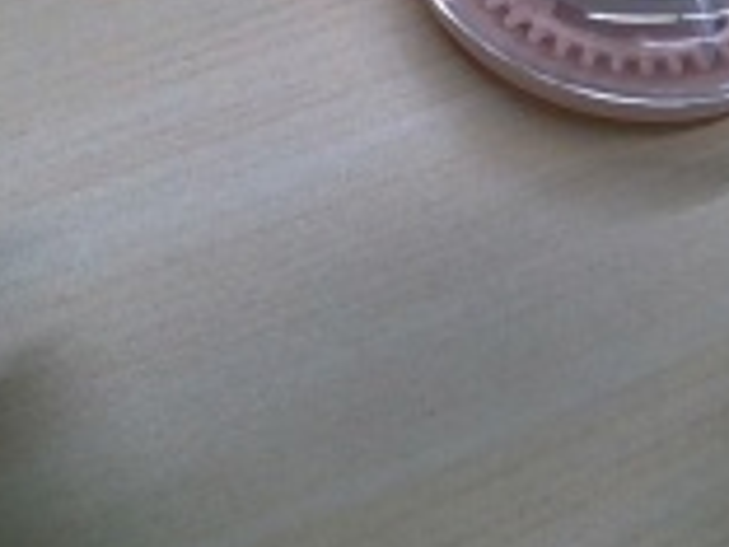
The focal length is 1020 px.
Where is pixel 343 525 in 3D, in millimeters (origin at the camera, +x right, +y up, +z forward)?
(-2, -23, 94)

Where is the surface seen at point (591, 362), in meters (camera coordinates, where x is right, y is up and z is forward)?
(0.022, -0.008, 0.100)

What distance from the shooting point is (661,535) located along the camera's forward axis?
94mm

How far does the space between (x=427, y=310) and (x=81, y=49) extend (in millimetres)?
50

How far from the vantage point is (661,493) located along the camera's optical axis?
95 mm

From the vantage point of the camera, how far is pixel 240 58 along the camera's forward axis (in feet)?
0.370

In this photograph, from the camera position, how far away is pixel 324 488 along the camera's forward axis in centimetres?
9.5

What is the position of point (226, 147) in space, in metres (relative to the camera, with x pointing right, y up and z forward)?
(-0.015, 0.014, 0.108)

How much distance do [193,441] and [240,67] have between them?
0.042 m

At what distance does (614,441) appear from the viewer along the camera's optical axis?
97 millimetres

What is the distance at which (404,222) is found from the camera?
105 mm

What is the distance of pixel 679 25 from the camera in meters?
0.101

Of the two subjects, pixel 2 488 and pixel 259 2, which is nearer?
pixel 2 488

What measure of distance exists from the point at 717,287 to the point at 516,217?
21 mm

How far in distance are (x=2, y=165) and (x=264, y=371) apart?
37mm

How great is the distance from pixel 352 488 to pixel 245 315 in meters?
0.020

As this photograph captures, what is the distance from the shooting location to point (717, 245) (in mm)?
104

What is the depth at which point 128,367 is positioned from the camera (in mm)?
99

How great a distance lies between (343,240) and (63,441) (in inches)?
1.31
